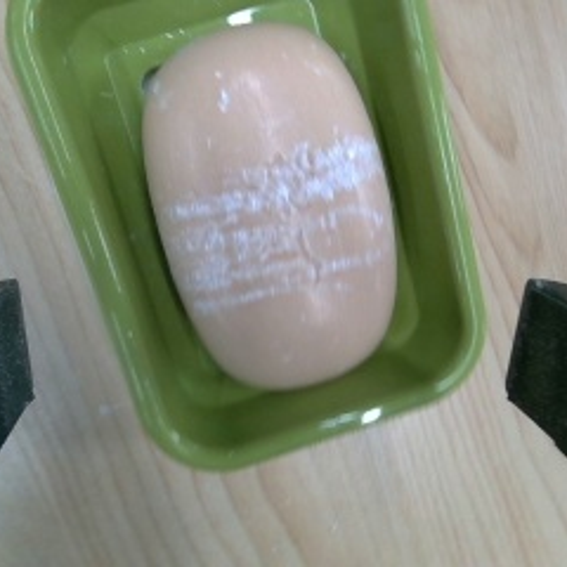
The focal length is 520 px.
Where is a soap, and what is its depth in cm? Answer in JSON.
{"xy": [272, 201], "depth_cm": 11.6}
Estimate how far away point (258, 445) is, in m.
0.13
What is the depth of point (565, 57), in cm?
15.6
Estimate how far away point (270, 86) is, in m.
0.11
